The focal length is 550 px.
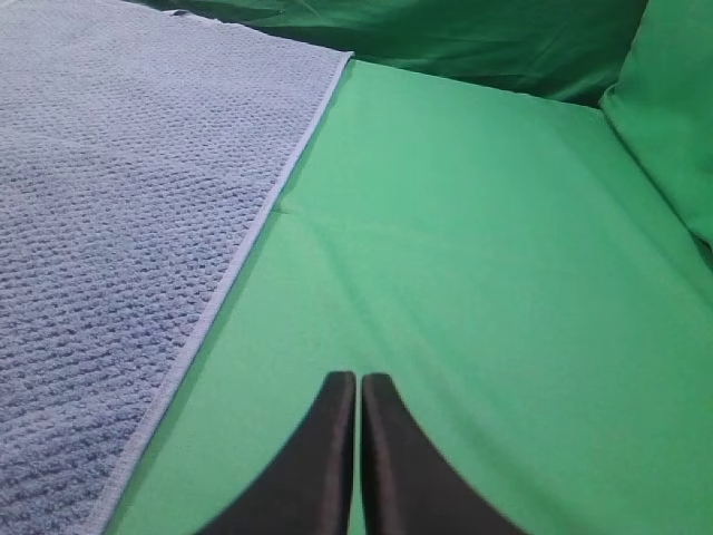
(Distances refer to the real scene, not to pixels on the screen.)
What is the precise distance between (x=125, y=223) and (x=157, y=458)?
6.69 inches

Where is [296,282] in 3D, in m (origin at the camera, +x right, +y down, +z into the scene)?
(-0.035, 0.017, 0.334)

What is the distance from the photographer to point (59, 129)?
42.9cm

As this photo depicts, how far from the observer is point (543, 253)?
0.396 metres

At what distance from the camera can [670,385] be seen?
0.313 metres

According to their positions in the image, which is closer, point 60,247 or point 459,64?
point 60,247

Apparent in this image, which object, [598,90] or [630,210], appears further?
[598,90]

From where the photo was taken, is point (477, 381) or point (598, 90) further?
point (598, 90)

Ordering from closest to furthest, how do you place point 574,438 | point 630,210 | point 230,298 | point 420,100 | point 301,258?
point 574,438 → point 230,298 → point 301,258 → point 630,210 → point 420,100

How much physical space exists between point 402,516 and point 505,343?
0.864 ft

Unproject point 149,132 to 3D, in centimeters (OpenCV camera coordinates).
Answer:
(-16.6, -9.9, 44.9)

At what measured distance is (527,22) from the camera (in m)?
0.638

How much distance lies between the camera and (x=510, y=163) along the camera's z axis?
1.642 ft

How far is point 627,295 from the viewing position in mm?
372

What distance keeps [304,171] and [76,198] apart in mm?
164

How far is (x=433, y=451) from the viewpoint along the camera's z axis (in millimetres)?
87

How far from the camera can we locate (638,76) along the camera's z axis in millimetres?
589

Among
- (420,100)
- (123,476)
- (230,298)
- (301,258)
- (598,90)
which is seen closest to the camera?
(123,476)

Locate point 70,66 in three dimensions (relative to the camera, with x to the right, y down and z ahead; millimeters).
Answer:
(-268, -177, 523)

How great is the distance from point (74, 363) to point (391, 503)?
238 mm

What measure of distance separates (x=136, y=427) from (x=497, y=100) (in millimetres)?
513

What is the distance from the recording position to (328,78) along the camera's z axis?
59.4 centimetres

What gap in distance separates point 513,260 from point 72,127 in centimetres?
35.0
